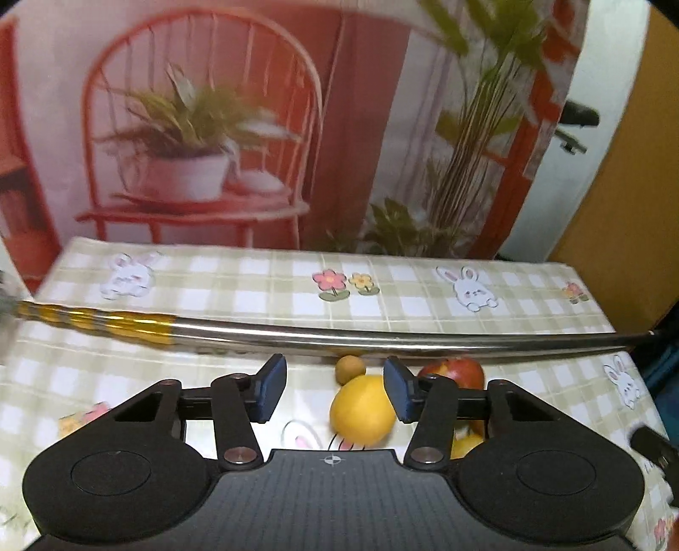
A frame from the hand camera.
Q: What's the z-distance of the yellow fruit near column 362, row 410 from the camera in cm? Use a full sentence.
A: The yellow fruit near column 362, row 410 has a depth from the camera of 22.7 cm.
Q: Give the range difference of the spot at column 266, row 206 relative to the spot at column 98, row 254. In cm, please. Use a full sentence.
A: Along the optical axis, the spot at column 266, row 206 is offset behind the spot at column 98, row 254 by 19.9 cm.
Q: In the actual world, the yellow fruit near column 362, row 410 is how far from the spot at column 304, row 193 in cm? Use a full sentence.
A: Going straight from the yellow fruit near column 362, row 410 to the spot at column 304, row 193 covers 43.1 cm.
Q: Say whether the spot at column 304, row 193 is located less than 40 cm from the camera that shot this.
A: No.
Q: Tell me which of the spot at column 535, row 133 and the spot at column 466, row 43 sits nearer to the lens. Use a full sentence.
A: Comparing the spot at column 535, row 133 and the spot at column 466, row 43, the smaller distance from the camera belongs to the spot at column 466, row 43.
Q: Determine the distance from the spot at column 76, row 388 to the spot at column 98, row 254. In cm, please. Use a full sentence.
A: The spot at column 76, row 388 and the spot at column 98, row 254 sit about 21.3 cm from each other.
